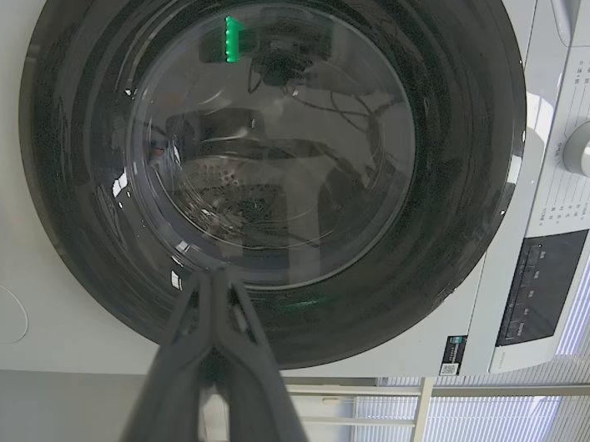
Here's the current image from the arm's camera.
Let me know the depth of the surface at x=315, y=89.
(1) 56 centimeters (2) 39 centimeters
Answer: 2
How far is it from the surface at x=295, y=199 over to the surface at x=315, y=89?
(1) 6 centimeters (2) 11 centimeters (3) 23 centimeters
Answer: 2
Taking depth into account, what's the distance between the surface at x=321, y=76 and the surface at x=547, y=231?
(1) 16 centimeters (2) 48 centimeters (3) 28 centimeters (4) 9 centimeters
Answer: 3
Depth reading at the surface at x=321, y=76?
(1) 6 centimeters (2) 11 centimeters (3) 38 centimeters (4) 20 centimeters
Answer: 3
